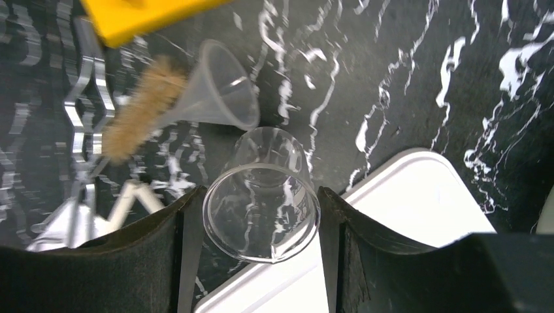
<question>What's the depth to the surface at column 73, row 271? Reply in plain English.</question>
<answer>Around 47 mm.</answer>
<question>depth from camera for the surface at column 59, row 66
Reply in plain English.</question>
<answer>Its depth is about 211 mm.</answer>
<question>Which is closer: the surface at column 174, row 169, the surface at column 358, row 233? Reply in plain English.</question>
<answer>the surface at column 358, row 233</answer>
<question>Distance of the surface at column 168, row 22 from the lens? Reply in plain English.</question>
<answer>201 mm or so.</answer>
